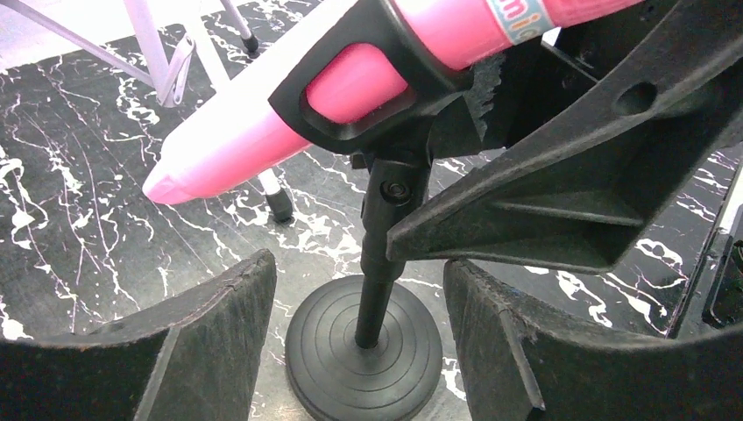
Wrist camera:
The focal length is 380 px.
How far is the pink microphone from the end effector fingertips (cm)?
6.5

